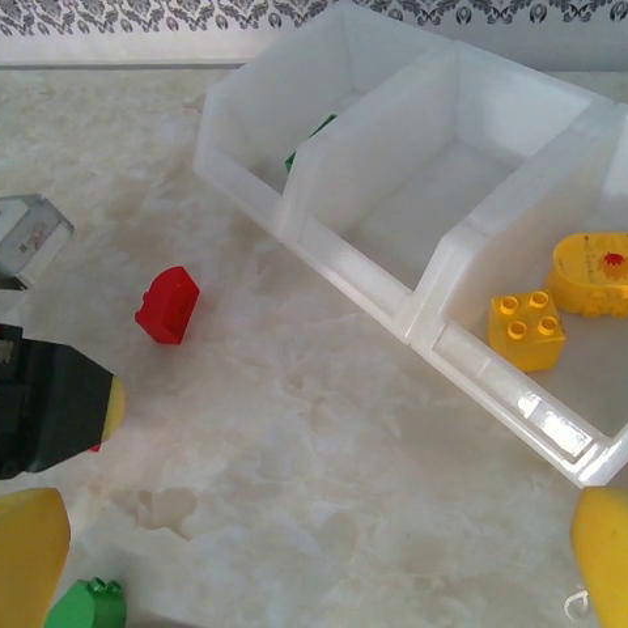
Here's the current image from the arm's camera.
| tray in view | yes |
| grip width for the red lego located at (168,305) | 3.8 cm |
